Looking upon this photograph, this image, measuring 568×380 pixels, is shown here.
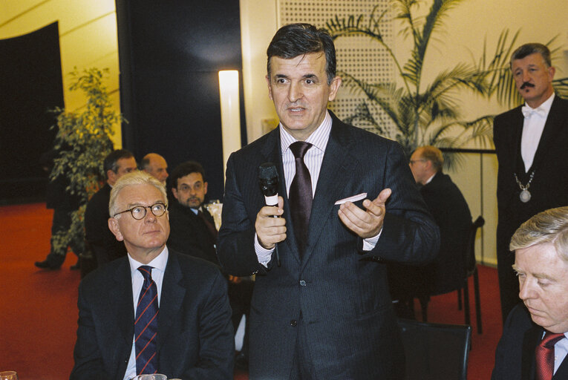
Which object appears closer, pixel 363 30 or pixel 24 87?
pixel 363 30

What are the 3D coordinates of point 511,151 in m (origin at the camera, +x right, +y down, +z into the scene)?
(1.34, -0.23, 3.71)

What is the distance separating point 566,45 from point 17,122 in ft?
42.3

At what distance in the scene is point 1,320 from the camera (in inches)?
238

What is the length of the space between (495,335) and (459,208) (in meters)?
1.14

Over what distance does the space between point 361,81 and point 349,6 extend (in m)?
0.91

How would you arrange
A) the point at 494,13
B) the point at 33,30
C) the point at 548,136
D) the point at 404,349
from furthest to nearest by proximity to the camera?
1. the point at 33,30
2. the point at 494,13
3. the point at 548,136
4. the point at 404,349

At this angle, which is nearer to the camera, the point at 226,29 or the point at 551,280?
the point at 551,280

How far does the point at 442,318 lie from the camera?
18.2 feet

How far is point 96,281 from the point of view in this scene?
239 centimetres

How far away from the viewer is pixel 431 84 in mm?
7922

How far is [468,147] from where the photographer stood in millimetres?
7461

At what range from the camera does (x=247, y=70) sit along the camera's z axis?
24.3 feet

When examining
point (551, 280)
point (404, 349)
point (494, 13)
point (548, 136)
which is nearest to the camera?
point (551, 280)

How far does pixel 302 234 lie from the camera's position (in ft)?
6.18

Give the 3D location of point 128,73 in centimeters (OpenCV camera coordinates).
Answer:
(-175, -131, 705)

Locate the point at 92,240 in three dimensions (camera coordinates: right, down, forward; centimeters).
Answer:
(-144, 38, 471)

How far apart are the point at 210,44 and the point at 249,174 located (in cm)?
559

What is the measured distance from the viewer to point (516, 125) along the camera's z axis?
3.71 meters

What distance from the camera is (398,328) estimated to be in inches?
78.5

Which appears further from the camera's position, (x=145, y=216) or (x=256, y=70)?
(x=256, y=70)

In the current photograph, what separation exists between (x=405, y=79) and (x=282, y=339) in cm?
625

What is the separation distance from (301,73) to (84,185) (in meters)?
5.79
